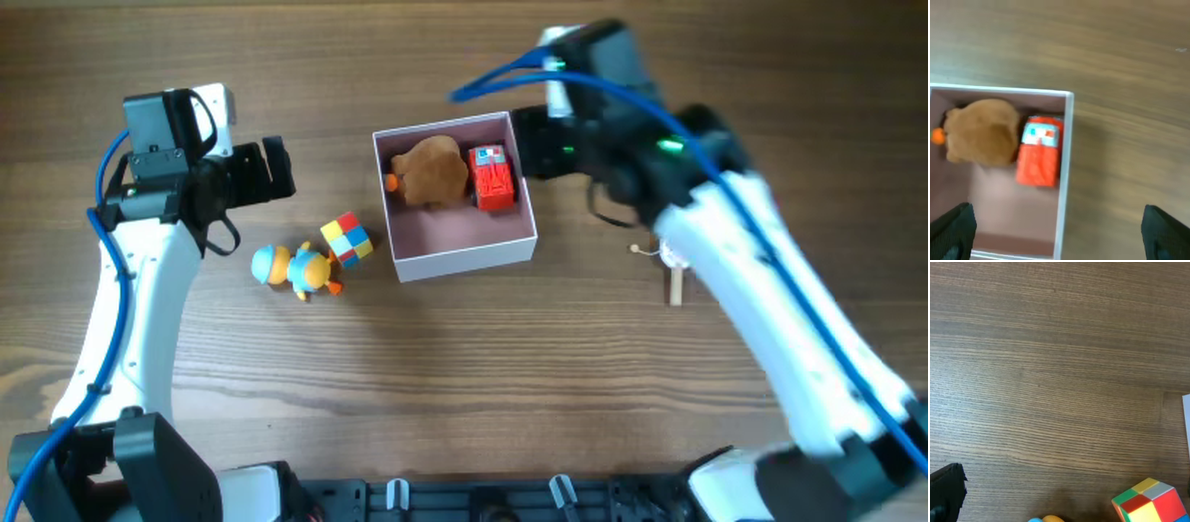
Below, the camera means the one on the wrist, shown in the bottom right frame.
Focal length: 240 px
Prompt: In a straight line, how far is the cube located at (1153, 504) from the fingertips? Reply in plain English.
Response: Right now, the cube located at (1153, 504) is 14.1 cm from the gripper tips.

